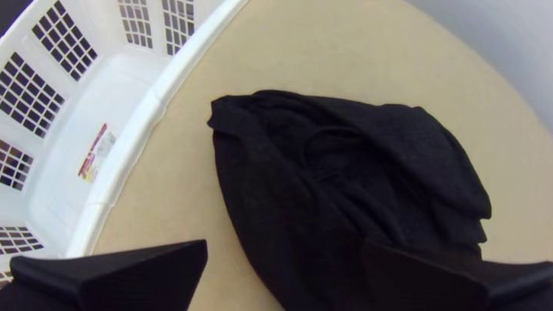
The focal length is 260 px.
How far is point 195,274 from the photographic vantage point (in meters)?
0.092

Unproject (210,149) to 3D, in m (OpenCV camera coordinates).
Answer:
(-0.058, -0.006, 0.227)

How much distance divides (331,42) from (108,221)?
30.0 centimetres

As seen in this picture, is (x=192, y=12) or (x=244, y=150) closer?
(x=244, y=150)

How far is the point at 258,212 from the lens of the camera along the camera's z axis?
0.173 m

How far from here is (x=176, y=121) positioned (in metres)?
0.232

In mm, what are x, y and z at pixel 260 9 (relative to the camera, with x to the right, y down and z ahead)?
(-20, -181, 290)

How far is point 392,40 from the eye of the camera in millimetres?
306

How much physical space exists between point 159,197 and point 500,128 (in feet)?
1.524

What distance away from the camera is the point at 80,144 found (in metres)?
0.445

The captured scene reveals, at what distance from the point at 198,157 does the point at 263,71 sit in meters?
0.109

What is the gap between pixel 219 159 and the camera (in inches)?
7.21

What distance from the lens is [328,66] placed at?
0.895 feet

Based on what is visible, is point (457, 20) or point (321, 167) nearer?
point (321, 167)

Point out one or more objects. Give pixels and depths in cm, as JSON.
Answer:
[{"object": "white basket", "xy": [150, 102], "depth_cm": 21.7}, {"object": "label", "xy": [98, 152], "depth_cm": 44.9}]

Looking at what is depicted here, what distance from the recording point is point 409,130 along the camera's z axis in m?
0.210

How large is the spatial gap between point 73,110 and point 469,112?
74.2cm

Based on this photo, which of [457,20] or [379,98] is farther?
[457,20]
